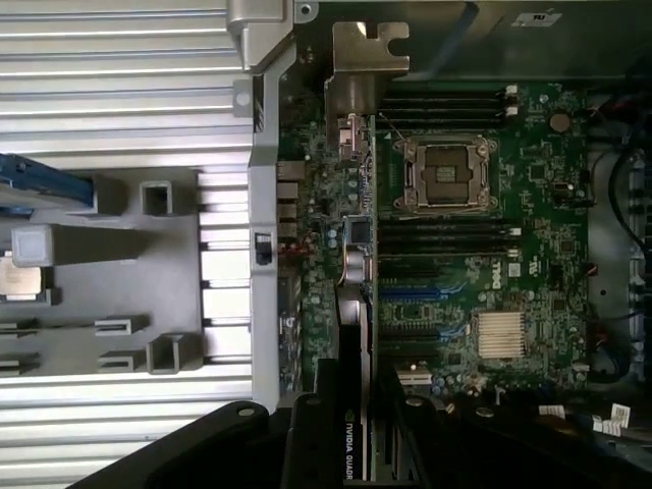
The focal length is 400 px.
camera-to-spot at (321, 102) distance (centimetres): 39.1
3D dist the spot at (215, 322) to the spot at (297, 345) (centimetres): 10.8
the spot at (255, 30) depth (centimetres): 24.4
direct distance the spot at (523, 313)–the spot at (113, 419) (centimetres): 43.1
